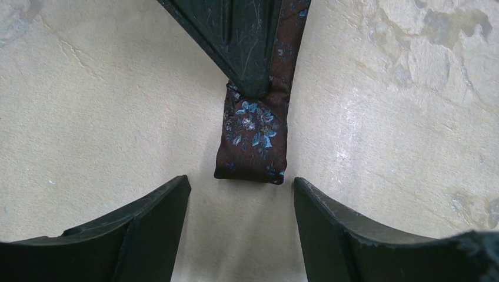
Operator: Please check if the fingers are aligned to the short patterned stub within 5 cm. Yes or no?
Robot: Yes.
